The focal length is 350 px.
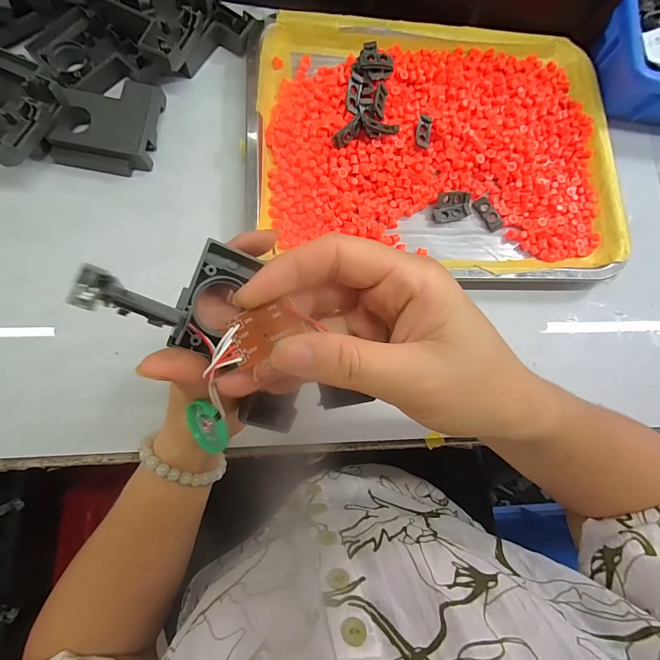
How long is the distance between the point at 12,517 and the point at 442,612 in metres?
0.464

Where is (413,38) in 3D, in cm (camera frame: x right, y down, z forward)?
(8.2, -28.8, 34.8)

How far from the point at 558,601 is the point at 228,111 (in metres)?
0.445

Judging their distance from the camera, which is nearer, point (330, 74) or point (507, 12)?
point (330, 74)

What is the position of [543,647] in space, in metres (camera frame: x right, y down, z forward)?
(0.103, 0.153, 0.170)

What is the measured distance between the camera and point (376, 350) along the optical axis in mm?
126

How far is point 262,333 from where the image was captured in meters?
0.132

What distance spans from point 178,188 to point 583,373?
0.406 metres

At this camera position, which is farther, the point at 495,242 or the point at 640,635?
the point at 495,242

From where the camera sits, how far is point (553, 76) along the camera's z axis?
370 mm

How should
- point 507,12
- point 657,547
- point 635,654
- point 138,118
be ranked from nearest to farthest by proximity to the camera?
point 635,654 < point 657,547 < point 138,118 < point 507,12

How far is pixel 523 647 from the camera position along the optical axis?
17.1cm

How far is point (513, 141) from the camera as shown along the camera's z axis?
1.121 feet

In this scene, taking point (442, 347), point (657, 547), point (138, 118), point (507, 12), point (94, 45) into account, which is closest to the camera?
point (442, 347)

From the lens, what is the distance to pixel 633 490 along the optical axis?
0.218 metres

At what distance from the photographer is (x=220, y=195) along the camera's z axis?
31.6cm

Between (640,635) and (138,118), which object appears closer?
(640,635)

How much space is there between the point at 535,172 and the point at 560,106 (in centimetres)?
8.4

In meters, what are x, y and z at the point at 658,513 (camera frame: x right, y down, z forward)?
(0.204, 0.114, 0.220)

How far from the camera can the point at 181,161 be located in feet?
1.035

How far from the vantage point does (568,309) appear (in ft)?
1.112

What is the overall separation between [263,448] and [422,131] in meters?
0.315
